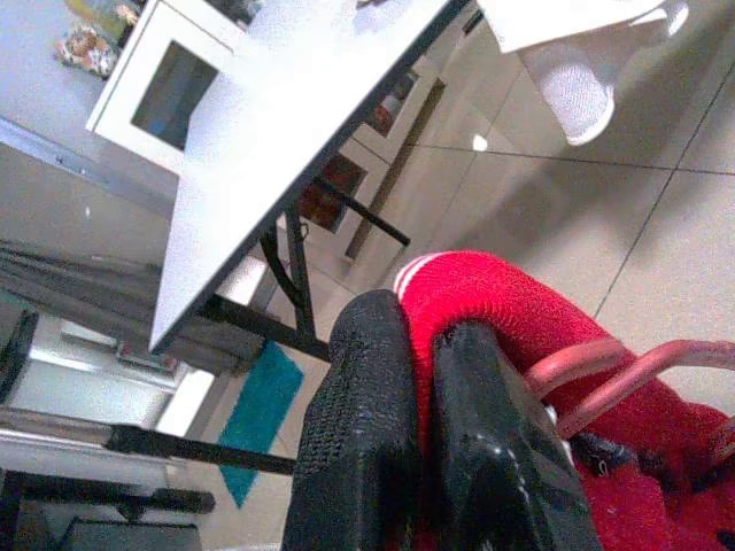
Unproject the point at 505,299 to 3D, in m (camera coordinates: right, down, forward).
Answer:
(0.023, 0.004, 0.080)

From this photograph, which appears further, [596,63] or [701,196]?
[701,196]

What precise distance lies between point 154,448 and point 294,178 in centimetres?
36.0

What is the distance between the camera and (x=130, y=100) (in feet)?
3.689

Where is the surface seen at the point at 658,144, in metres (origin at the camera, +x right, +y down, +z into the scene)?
(0.578, -0.268, 0.922)

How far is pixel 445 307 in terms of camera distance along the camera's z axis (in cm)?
7.5

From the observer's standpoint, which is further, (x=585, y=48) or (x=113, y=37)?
(x=113, y=37)

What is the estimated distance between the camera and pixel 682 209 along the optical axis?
0.859m

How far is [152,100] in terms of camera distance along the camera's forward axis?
1147 millimetres

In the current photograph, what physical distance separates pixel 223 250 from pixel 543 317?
0.526 m

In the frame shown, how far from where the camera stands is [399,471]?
0.055m

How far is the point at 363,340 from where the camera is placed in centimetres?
7.1

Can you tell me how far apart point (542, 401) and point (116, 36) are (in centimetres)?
163.2

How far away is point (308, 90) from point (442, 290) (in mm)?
537

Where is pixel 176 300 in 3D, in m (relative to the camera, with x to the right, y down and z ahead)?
(-0.270, 0.032, 0.645)

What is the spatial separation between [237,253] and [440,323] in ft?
1.618

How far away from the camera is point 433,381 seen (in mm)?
72

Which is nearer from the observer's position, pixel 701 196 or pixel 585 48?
pixel 585 48

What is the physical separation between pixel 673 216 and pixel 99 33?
1538 mm

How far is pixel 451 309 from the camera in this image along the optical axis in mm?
75

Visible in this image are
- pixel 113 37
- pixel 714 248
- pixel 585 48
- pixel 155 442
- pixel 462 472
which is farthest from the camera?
pixel 113 37

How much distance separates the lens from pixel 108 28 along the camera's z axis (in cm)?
131.9

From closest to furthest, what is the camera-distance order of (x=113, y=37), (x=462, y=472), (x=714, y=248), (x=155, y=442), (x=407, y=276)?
(x=462, y=472), (x=407, y=276), (x=155, y=442), (x=714, y=248), (x=113, y=37)
